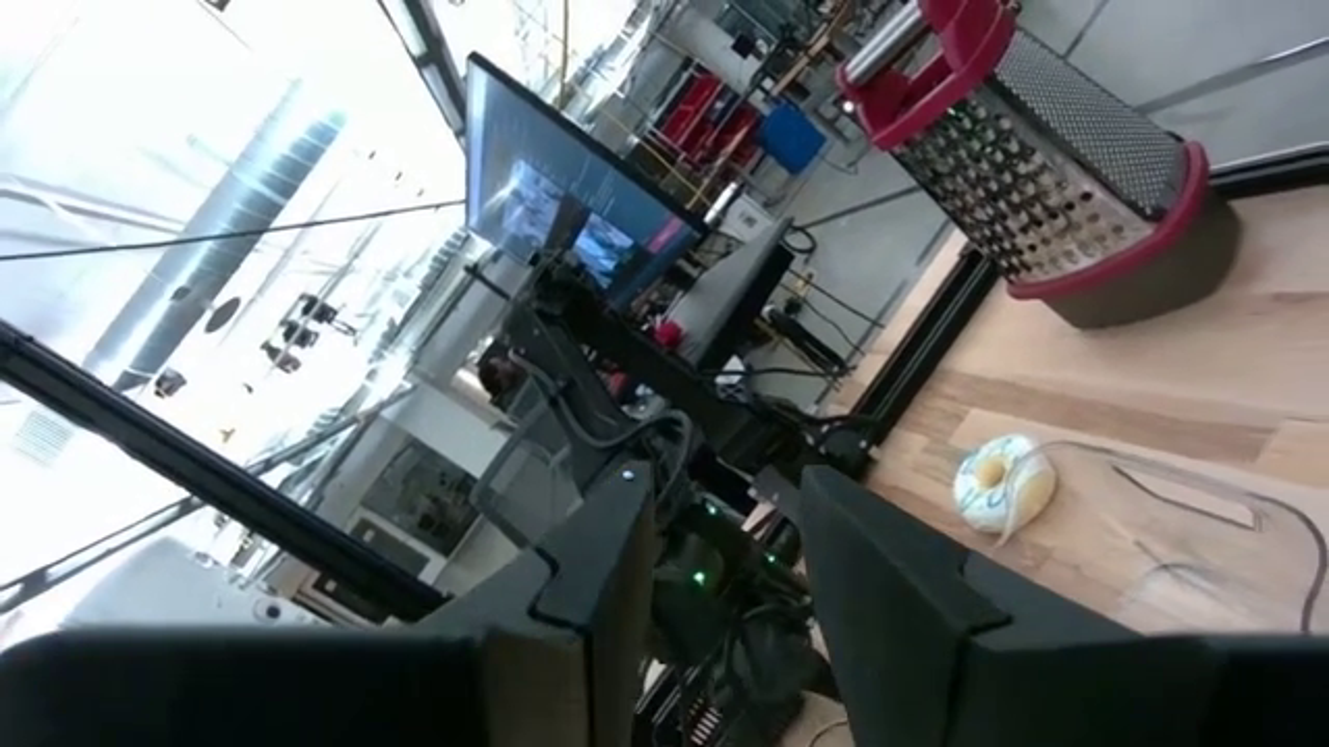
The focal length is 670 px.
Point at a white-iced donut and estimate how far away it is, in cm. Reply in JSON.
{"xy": [985, 486], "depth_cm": 53.6}
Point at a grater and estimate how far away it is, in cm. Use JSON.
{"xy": [1068, 185], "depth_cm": 47.7}
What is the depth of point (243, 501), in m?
0.645
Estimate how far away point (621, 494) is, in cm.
9.2
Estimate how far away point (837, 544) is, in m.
0.086
